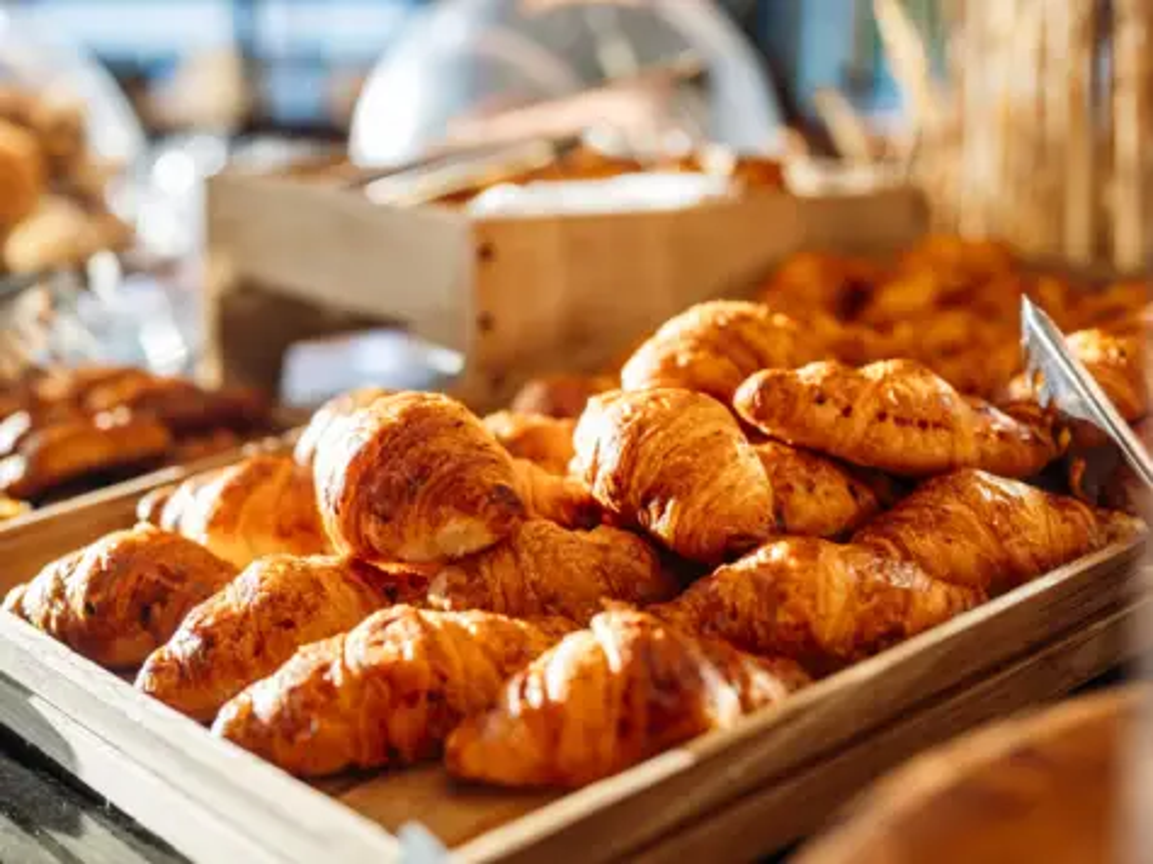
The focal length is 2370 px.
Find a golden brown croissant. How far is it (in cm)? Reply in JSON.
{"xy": [610, 702], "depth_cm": 81.6}
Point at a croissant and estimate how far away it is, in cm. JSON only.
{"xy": [382, 690], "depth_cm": 84.5}
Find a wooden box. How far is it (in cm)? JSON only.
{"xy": [498, 273], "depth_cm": 138.0}
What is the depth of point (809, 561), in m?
0.888
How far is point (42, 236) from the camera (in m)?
1.743
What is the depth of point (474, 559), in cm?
92.8
